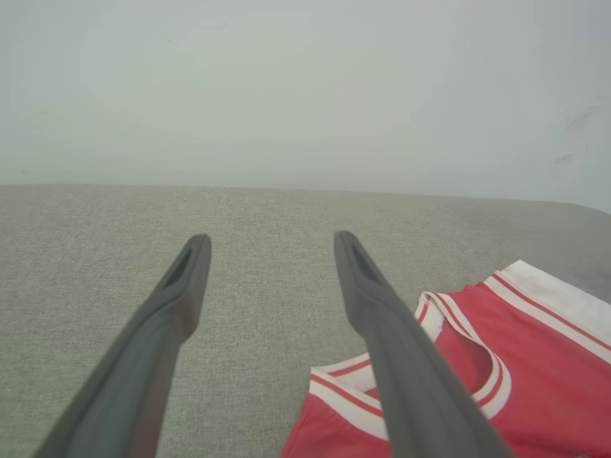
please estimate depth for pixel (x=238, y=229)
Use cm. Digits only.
33.4

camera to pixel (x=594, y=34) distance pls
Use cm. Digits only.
56.4

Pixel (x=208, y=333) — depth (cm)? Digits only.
22.7

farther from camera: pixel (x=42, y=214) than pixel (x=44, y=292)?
Yes.

